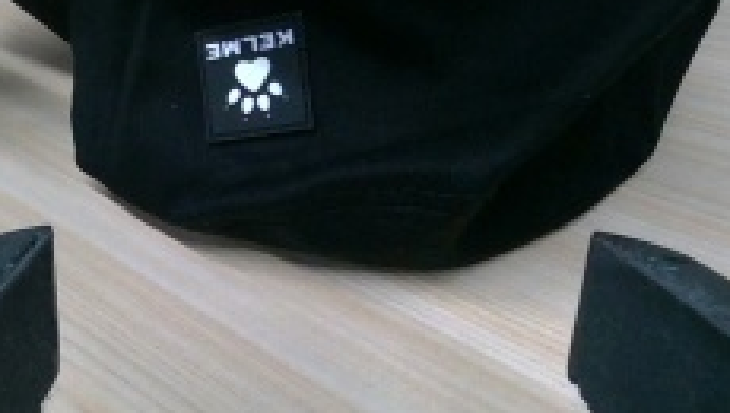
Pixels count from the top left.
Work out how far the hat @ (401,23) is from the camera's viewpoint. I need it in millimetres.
181 millimetres
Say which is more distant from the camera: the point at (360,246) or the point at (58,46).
the point at (58,46)
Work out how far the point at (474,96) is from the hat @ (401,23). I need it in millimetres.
26 millimetres
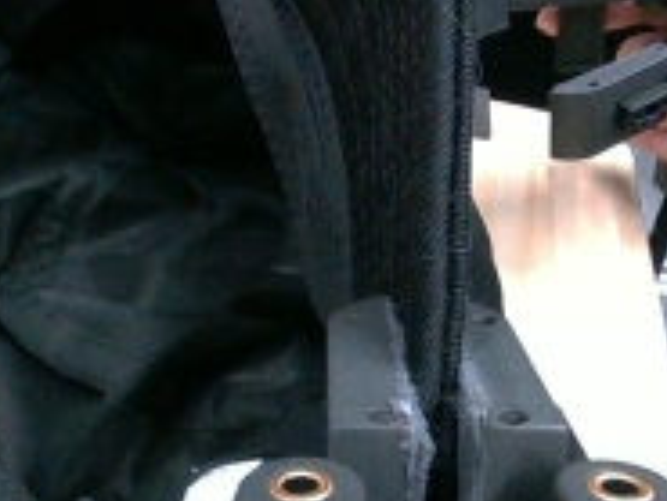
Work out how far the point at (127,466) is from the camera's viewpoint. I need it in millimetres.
225 millimetres
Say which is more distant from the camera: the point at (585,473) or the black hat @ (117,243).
the black hat @ (117,243)
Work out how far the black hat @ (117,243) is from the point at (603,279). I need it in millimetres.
193 millimetres
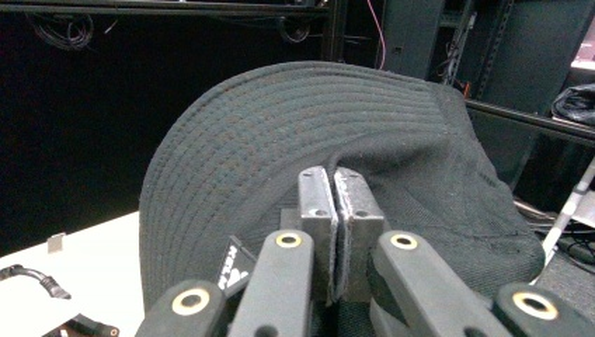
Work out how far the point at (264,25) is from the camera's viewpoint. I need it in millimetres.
1283 millimetres
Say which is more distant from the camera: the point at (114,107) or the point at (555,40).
the point at (555,40)
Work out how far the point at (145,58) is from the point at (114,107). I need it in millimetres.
200 millimetres
